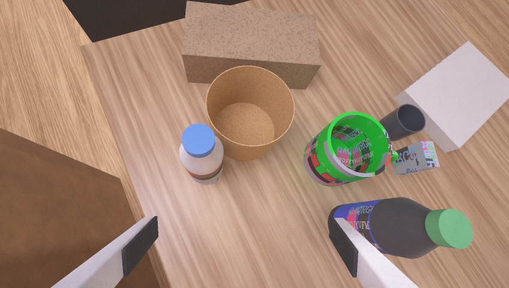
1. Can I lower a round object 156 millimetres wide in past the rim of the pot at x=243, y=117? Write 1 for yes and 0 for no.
0
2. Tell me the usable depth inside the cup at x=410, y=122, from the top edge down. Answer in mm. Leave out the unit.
40
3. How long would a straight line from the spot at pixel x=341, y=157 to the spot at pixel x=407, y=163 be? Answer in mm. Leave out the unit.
99
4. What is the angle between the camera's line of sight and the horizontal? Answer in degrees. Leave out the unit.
70
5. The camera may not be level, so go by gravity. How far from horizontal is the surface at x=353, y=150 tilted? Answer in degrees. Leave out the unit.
89
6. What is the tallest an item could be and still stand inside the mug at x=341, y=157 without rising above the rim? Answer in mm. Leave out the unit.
81
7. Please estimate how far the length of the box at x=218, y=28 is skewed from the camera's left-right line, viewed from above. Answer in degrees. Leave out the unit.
1
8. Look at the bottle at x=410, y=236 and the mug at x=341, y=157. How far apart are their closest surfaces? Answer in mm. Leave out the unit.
27
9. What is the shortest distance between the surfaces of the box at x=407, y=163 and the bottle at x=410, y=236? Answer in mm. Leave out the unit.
93
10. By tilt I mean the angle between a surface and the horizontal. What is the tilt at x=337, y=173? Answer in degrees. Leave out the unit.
90
